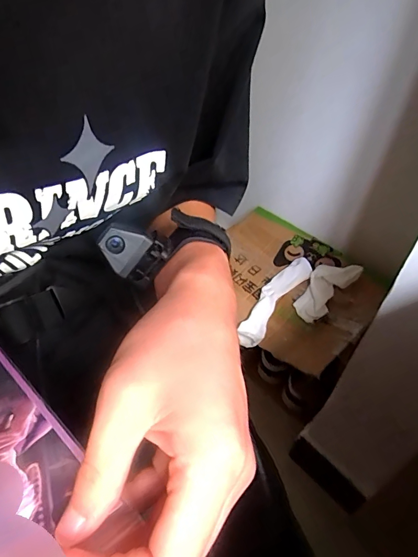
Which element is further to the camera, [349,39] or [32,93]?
[349,39]

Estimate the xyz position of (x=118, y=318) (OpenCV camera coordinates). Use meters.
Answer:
(-0.082, 0.036, 0.344)

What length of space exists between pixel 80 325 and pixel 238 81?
23.1 centimetres

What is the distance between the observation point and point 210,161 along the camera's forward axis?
292 millimetres

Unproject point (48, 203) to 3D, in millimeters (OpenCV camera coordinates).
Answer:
(-87, -41, 207)

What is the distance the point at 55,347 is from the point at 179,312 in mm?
183

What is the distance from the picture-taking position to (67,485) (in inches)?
6.67

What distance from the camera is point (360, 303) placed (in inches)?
34.64

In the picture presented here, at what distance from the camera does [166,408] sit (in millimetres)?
150

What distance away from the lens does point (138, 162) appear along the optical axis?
244mm

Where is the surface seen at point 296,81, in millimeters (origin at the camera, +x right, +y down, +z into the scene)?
(239, -538, 1039)

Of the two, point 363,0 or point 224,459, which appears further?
point 363,0

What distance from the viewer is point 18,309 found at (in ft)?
0.967

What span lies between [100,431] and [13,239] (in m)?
0.119

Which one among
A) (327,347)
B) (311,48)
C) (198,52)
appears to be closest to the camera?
(198,52)

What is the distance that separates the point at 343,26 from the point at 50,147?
3.205 feet

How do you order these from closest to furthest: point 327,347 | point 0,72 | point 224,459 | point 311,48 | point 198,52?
point 224,459 → point 0,72 → point 198,52 → point 327,347 → point 311,48

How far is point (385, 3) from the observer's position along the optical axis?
2.636ft

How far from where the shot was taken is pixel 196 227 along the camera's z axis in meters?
0.266

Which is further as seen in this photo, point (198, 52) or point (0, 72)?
point (198, 52)

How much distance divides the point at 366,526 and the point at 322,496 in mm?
103

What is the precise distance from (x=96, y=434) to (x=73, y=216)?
136 millimetres

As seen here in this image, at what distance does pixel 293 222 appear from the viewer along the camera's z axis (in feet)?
3.586
